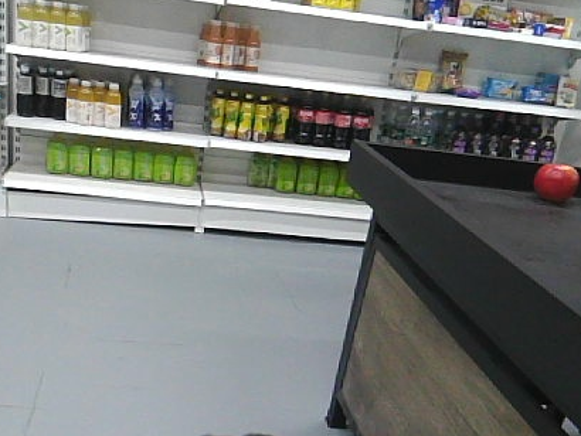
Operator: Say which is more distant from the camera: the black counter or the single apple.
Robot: the single apple
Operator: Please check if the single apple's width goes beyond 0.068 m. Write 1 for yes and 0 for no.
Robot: 1
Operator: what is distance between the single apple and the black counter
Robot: about 0.80 m
